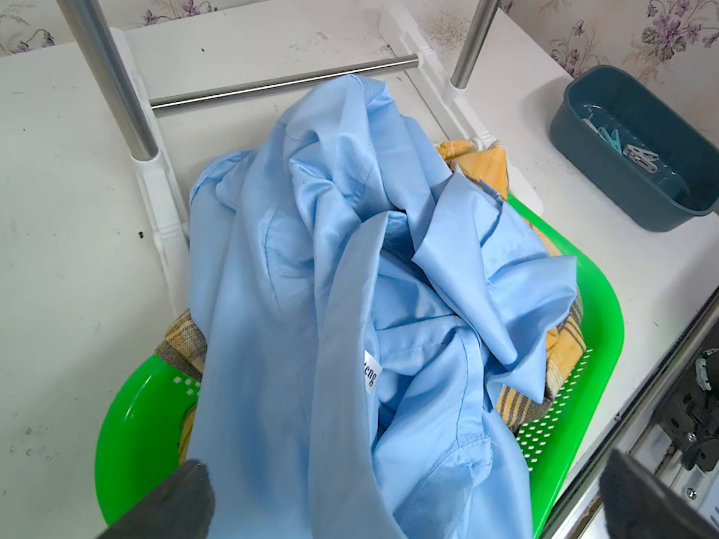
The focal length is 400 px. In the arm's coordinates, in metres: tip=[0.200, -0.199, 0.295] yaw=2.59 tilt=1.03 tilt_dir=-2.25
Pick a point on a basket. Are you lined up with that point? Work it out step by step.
Basket: at (136, 453)
Where the gripper would land, going straight down: (336, 502)
Gap right in the picture ≈ -0.133 m
Gap up in the picture ≈ 0.023 m
Picture right, in the arm's axes = (cos(yaw), sin(yaw)) = (cos(2.59), sin(2.59)) = (-0.852, 0.524)
Picture up, in the arm's axes = (-sin(yaw), cos(yaw)) = (-0.524, -0.852)
Move = gap right * picture right + gap up * picture up = -0.133 * (-0.852, 0.524) + 0.023 * (-0.524, -0.852) = (0.101, -0.089) m
Target = tip + move = (0.200, -0.199) + (0.101, -0.089) = (0.301, -0.288) m
Length of the move = sqrt(0.101^2 + (-0.089)^2) = 0.135 m
Lined up (within 0.02 m)? 0.135 >= 0.02, so no
